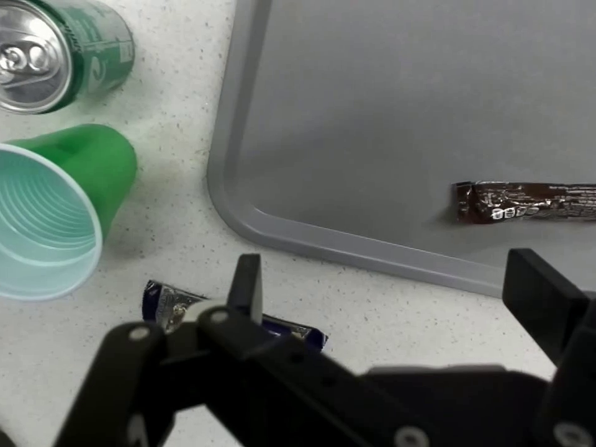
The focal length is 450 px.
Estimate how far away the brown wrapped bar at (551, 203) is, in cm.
34.7
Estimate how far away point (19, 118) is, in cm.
33.1
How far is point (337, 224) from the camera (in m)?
0.37
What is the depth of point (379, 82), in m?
0.32
